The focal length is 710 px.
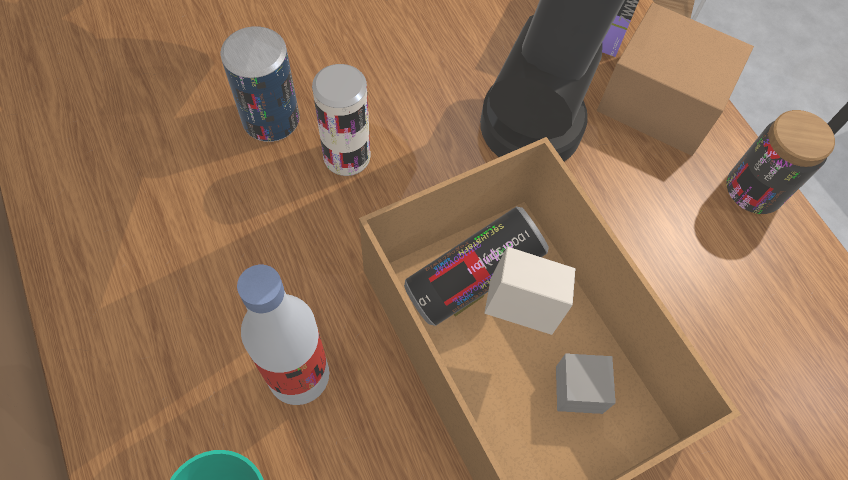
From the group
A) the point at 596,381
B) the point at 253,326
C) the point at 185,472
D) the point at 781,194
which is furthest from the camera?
the point at 781,194

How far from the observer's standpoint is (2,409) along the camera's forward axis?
599mm

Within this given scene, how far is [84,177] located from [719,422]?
2.242 ft

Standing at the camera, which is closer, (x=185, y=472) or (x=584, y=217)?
(x=185, y=472)

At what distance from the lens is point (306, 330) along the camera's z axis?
1.844 feet

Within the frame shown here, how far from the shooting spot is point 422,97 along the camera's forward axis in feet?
2.798

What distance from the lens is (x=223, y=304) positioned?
0.729 m

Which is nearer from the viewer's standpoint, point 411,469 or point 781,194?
point 411,469

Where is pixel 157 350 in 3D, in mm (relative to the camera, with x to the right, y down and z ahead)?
(-263, 109, 705)

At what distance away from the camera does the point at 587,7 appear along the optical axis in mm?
611

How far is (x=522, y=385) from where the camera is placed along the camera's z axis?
0.701 meters

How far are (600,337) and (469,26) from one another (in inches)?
16.87

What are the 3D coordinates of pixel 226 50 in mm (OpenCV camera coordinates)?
(-199, -191, 718)

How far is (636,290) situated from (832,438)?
0.847 feet

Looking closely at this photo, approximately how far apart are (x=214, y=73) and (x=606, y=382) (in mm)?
570

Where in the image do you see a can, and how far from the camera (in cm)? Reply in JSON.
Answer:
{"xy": [342, 118], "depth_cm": 69.9}

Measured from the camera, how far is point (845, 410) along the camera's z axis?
0.706 m

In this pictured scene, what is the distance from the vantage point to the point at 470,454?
0.621m
